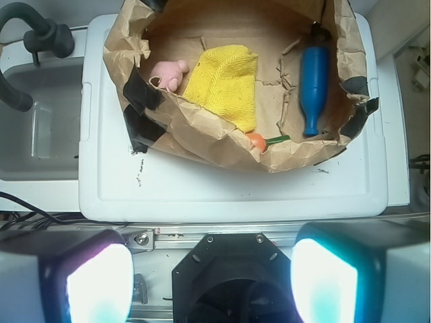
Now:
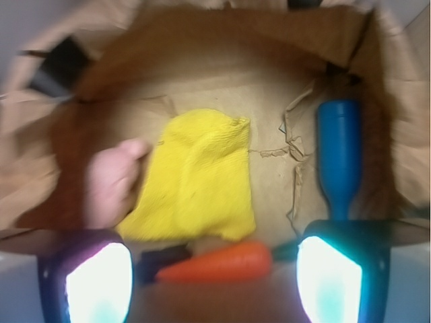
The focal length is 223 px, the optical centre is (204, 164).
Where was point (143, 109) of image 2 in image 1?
[186, 44]
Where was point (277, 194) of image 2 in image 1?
[272, 109]
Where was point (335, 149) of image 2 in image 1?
[311, 77]
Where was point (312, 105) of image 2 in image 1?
[299, 54]
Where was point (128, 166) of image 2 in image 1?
[177, 72]
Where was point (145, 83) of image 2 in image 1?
[189, 28]
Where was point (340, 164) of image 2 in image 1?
[314, 87]
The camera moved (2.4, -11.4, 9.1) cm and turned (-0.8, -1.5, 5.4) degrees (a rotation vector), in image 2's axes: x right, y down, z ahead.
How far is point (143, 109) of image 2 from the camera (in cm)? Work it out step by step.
In image 1: (186, 44)
Lens distortion: small
With the camera's turn undone = (186, 44) rotated by (0.8, 1.5, -5.4) degrees = (180, 42)
Shift in y = 42 − 109 = -67 px
Pixels from centre = 42 − 164 = -122 px
Depth = (focal length × move down − pixels from centre × move ahead) / shift = (223 × (-11.4) − (-122) × 9.1) / (-67) = (-2542.2 − (-1110.2)) / (-67) = -1432 / (-67) = 21.4 cm
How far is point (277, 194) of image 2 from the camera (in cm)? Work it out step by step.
In image 1: (272, 109)
Lens distortion: small
With the camera's turn undone = (272, 109) rotated by (0.8, 1.5, -5.4) degrees = (273, 99)
Shift in y = 99 − 194 = -95 px
Pixels from centre = 99 − 164 = -65 px
Depth = (focal length × move down − pixels from centre × move ahead) / shift = (223 × (-11.4) − (-65) × 9.1) / (-95) = (-2542.2 − (-591.5)) / (-95) = -1950.7 / (-95) = 20.5 cm
